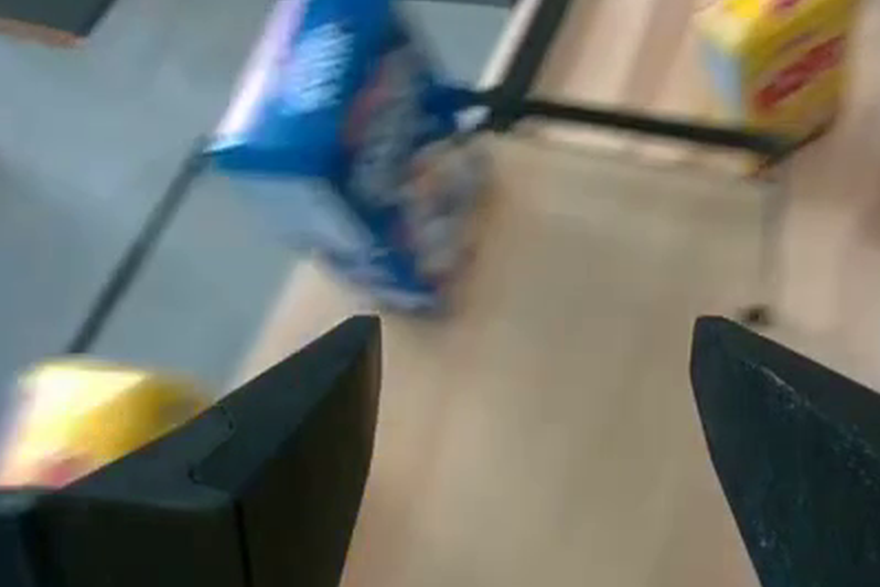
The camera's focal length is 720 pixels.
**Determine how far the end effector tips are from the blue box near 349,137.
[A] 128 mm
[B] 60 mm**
[A] 128 mm

